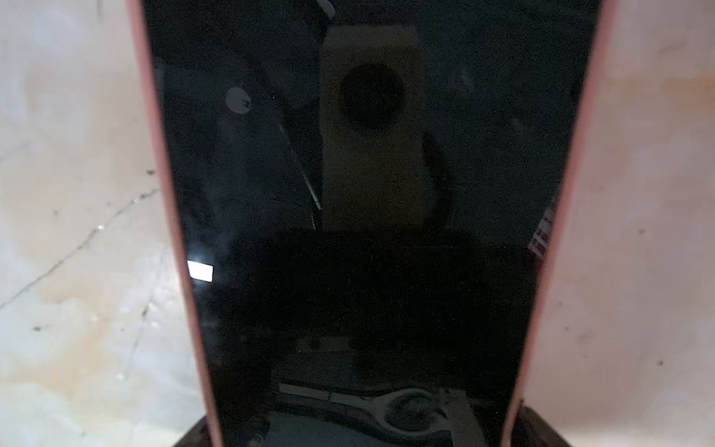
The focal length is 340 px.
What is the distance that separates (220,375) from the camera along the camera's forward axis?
0.079 metres

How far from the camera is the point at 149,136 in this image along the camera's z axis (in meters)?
0.072

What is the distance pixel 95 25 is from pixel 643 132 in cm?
10.8

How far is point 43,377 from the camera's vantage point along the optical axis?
9.2 centimetres

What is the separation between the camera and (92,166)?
7.4 centimetres

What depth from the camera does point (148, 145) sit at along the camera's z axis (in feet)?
0.239

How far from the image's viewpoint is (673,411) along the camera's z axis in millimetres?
90

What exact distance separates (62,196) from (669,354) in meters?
0.150

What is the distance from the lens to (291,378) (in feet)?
0.257

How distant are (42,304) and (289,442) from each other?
6.9 centimetres

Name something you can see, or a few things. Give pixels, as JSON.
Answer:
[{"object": "dark-screened phone", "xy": [363, 158]}]

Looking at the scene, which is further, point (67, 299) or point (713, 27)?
point (67, 299)

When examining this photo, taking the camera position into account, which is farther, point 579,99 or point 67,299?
point 67,299

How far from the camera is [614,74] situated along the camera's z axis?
0.217ft

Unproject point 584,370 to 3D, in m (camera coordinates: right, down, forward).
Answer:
(0.060, 0.037, 0.086)

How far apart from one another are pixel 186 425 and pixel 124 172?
6.8 cm

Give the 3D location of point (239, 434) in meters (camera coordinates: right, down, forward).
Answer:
(-0.029, 0.050, 0.084)
